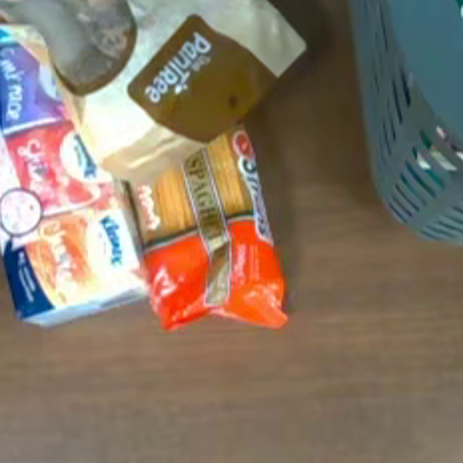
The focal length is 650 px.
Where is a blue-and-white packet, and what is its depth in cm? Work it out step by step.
Position in the image: (42, 190)
Endpoints: (20, 41), (85, 313)
Apparent span = √((85 - 20)² + (313 - 41)²) = 280 px
True span ≈ 16.8 cm
Depth = focal length · true span / apparent span = 650 · 16.8 / 280 = 39.0 cm
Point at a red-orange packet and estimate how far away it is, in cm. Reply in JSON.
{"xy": [212, 240], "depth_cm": 38.7}
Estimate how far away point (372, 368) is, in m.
0.423
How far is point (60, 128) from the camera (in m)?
0.379
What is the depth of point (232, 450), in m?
0.407
